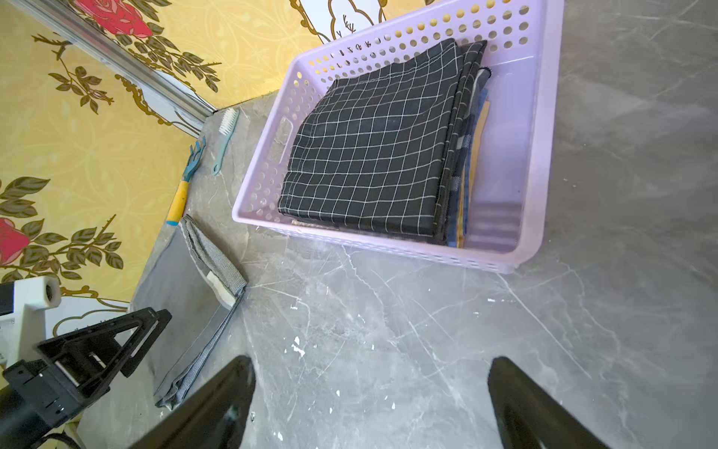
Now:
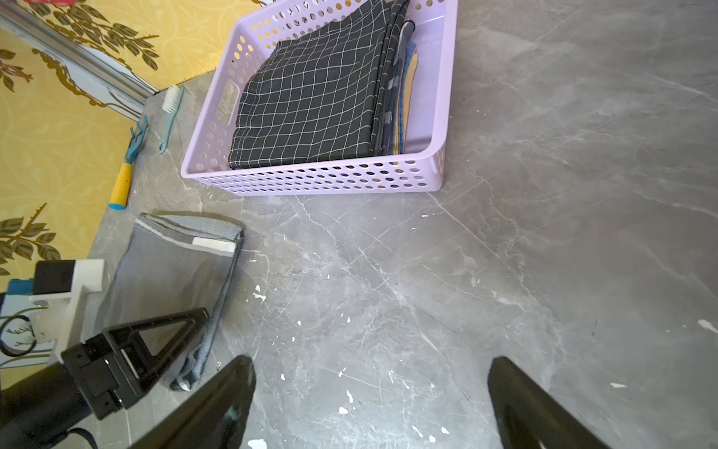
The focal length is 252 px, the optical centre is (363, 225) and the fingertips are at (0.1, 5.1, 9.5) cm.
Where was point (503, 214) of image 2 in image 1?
[599, 322]
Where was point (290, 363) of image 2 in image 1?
[326, 438]
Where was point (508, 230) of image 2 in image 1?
[605, 345]
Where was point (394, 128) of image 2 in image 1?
[460, 192]
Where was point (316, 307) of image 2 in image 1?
[358, 379]
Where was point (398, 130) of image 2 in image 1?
[464, 193]
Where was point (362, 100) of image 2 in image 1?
[427, 163]
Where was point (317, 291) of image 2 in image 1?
[359, 361]
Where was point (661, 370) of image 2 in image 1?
out of view
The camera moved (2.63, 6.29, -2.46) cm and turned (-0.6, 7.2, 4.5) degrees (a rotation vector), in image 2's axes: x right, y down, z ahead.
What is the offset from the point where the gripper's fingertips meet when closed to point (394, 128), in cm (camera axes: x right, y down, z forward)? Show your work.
Match in image 1: (460, 192)
Lens distortion: small, but non-square pixels can throw off triangulation
Estimated depth ≈ 28.0 cm
Right of the camera ≈ 3.4 cm
Down from the camera ≈ -10.0 cm
Offset = (right, down, depth) − fingertips = (3.4, -10.0, 28.0) − (0.1, 5.1, 9.5) = (3.3, -15.1, 18.5) cm
Would closing now pinch that exact spot? no
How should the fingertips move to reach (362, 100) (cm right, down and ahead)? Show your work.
Match in image 1: (427, 163)
Lens distortion: small, but non-square pixels can throw off triangulation
Estimated depth ≈ 26.7 cm
Right of the camera ≈ -0.1 cm
Down from the camera ≈ -12.3 cm
Offset = (right, down, depth) − fingertips = (-0.1, -12.3, 26.7) − (0.1, 5.1, 9.5) = (-0.2, -17.4, 17.2) cm
Would closing now pinch that exact spot? no
